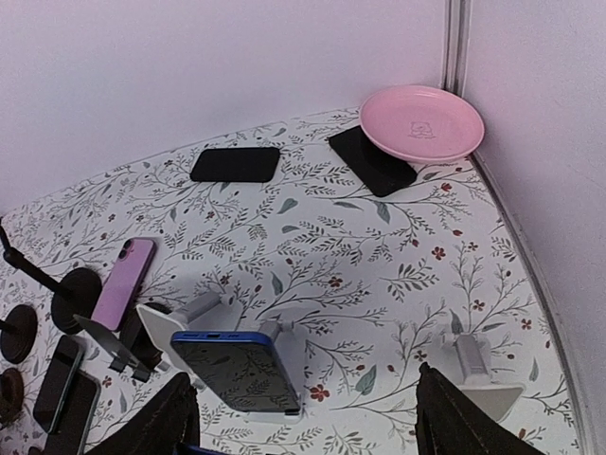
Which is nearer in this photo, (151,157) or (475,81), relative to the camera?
(475,81)

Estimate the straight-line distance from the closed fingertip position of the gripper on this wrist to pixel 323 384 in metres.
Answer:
0.235

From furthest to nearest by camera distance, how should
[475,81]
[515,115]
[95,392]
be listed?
[475,81] > [515,115] > [95,392]

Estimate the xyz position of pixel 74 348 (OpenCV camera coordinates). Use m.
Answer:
(-0.324, 0.173, 0.352)

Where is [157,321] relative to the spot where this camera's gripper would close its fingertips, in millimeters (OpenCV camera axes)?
(-139, 38, 181)

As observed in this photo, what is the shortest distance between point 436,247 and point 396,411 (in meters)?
0.193

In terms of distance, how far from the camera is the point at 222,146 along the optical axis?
55.1 centimetres

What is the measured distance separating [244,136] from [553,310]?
1.819 feet

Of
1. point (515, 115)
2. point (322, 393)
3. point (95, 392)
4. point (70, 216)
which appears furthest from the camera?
point (70, 216)

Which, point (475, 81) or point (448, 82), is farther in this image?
point (448, 82)

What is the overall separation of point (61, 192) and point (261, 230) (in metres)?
0.547

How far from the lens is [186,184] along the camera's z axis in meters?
0.514

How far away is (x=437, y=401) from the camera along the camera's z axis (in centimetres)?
7.7

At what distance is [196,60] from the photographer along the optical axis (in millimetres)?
451

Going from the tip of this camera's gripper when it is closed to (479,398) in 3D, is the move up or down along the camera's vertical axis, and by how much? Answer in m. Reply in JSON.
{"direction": "down", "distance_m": 0.078}

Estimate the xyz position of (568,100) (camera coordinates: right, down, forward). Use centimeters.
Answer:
(27.9, -13.3, 24.3)

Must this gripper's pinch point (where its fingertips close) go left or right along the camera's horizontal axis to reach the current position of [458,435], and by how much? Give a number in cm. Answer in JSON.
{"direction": "right", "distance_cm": 3.7}

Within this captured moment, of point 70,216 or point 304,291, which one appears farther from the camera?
point 70,216

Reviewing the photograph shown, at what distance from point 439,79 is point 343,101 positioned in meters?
0.184

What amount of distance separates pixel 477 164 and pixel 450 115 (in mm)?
96

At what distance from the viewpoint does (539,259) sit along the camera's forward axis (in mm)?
350

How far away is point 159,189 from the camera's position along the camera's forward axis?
522 mm

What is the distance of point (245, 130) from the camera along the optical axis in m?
0.568

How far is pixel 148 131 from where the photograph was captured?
21.41 inches

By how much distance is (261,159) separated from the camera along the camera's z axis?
19.63 inches

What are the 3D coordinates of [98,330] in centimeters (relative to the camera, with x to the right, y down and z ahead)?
(-21.7, 11.0, 28.0)

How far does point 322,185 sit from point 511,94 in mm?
301
